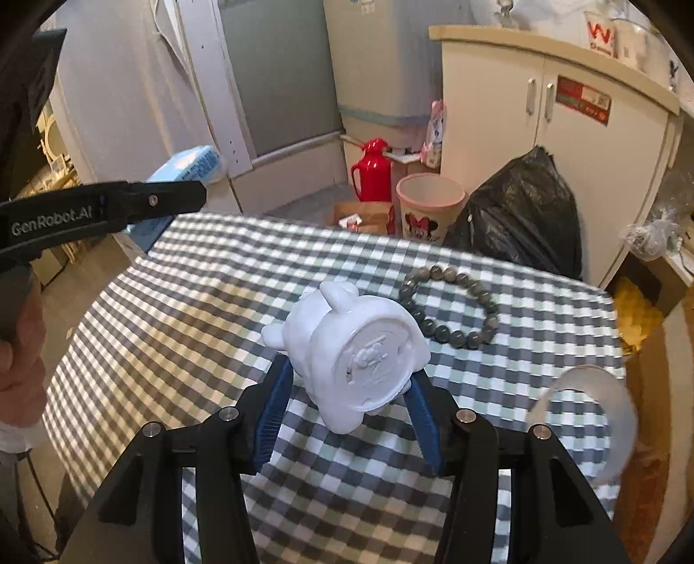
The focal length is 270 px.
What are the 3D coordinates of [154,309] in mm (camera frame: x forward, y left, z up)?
(244, 212, -28)

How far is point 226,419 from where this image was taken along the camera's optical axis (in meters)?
0.068

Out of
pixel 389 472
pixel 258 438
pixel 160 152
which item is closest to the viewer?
pixel 258 438

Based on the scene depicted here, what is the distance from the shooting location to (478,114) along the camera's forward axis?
0.638 meters

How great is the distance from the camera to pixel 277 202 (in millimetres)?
1332

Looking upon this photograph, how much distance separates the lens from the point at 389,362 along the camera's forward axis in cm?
9.5

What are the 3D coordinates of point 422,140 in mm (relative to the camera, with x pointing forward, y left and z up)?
(913, -285, 541)

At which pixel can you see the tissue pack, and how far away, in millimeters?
[190,167], 127 millimeters

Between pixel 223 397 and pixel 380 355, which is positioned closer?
pixel 380 355

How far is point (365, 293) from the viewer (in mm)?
225

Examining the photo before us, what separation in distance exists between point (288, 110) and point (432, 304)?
48.14 inches

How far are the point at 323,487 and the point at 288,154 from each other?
4.345ft

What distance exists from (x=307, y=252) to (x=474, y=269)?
0.159 m

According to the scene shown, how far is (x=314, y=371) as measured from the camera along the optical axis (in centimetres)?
8.5

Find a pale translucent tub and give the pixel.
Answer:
[585,420]

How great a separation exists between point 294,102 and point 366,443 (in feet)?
4.311

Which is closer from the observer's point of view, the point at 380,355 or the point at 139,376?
the point at 380,355

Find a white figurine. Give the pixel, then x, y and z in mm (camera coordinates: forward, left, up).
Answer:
[352, 349], at (88, -2, -22)

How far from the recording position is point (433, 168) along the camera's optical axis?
0.952m

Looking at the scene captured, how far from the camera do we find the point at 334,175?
4.539 ft

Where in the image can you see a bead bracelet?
(453, 310)
